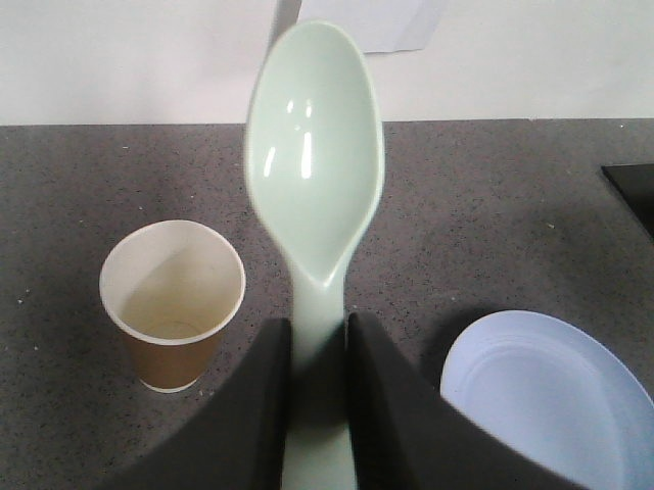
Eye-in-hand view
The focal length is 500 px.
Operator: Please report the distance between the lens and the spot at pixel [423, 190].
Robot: About 61 cm.
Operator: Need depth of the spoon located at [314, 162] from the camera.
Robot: The depth is 13 cm.
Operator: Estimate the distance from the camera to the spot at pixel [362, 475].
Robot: The spot at pixel [362, 475] sits about 10 cm away.
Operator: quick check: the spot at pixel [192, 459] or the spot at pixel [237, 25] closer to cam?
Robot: Going with the spot at pixel [192, 459].
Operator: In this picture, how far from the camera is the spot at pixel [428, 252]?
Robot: Somewhere near 55 cm.
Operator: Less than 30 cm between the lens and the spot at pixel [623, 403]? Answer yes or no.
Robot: No.
